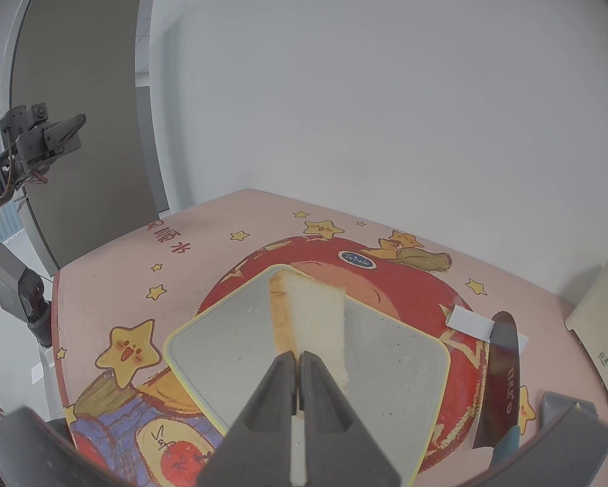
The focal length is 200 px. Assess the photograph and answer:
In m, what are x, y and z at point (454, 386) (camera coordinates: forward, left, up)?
(0.138, -0.150, -0.139)

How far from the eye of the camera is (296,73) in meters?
0.40

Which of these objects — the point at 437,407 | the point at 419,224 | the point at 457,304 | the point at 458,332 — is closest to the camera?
the point at 437,407

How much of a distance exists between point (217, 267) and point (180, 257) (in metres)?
0.08

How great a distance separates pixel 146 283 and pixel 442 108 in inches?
22.66

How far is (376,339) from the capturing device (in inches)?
7.53

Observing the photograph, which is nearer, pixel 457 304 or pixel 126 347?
pixel 126 347

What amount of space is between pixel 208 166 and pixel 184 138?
0.23m

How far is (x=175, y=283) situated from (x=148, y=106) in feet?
3.95

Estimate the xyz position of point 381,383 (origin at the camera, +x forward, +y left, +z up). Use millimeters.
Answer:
(150, -72, -127)

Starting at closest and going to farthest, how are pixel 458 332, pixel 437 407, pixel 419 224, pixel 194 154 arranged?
pixel 437 407 → pixel 458 332 → pixel 419 224 → pixel 194 154

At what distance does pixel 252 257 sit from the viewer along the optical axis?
30.6 cm

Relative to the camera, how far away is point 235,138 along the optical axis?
1.954 ft

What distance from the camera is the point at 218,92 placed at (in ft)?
1.79

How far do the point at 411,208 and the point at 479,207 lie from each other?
14.0 cm

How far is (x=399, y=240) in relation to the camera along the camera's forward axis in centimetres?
38.2

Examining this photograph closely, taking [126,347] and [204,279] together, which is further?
[204,279]

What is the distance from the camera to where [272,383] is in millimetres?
64

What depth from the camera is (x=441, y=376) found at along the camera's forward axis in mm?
149

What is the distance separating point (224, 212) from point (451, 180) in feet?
1.61

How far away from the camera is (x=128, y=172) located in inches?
20.50

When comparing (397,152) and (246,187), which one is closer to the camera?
(397,152)

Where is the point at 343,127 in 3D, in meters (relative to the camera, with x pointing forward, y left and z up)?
(0.402, -0.089, 0.259)
